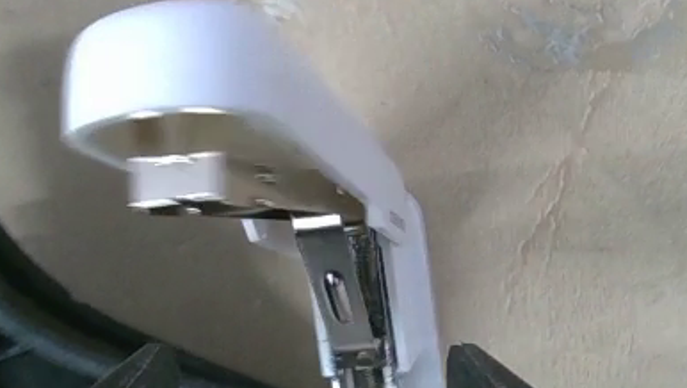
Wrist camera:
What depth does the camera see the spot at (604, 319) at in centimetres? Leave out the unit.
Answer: 19.4
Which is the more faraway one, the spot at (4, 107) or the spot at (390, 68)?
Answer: spot at (4, 107)
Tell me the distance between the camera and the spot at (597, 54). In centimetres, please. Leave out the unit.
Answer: 18.8
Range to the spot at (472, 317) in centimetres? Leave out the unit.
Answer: 20.2
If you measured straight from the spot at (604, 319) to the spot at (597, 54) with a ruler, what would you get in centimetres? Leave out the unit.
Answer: 6.5
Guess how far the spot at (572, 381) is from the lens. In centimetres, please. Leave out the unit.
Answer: 19.7
